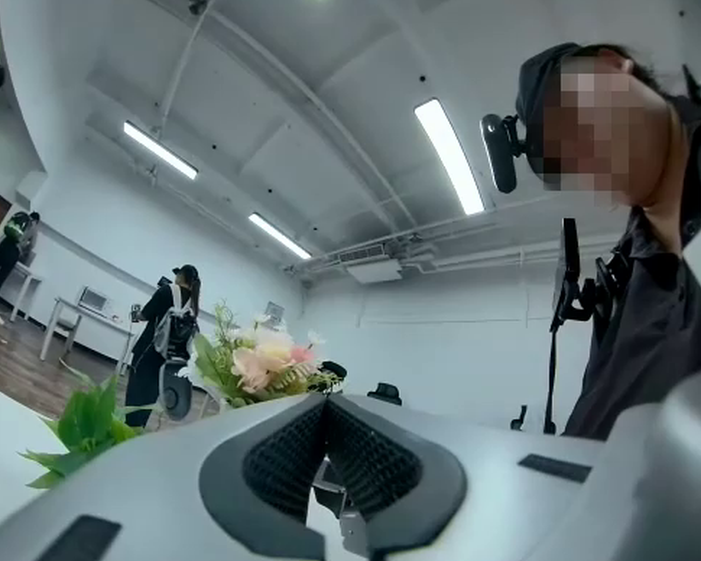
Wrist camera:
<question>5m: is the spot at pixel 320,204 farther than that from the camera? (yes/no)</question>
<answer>No</answer>
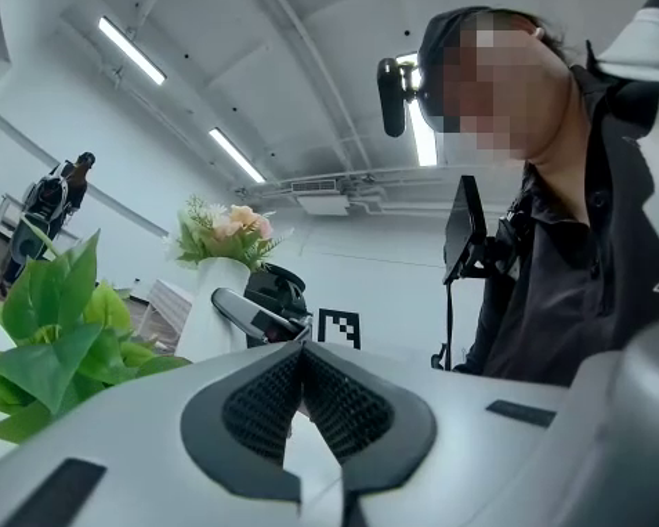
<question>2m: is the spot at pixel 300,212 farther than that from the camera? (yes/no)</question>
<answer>Yes</answer>
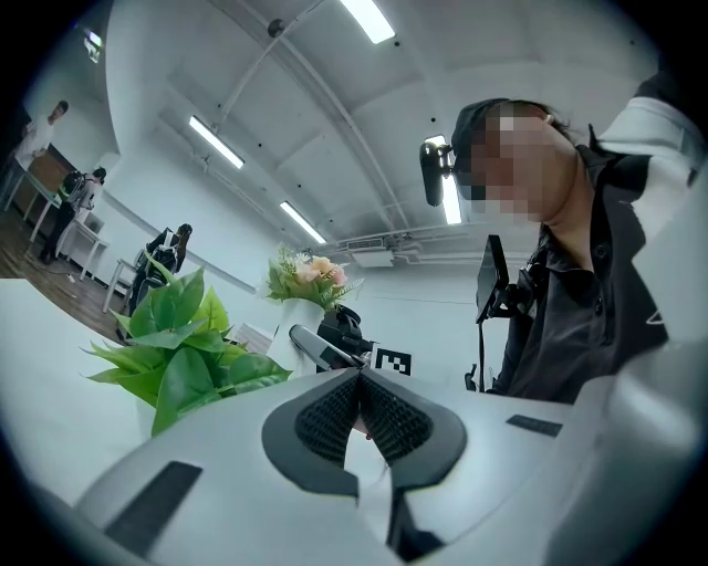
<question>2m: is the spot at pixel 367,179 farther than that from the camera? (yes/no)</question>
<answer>Yes</answer>
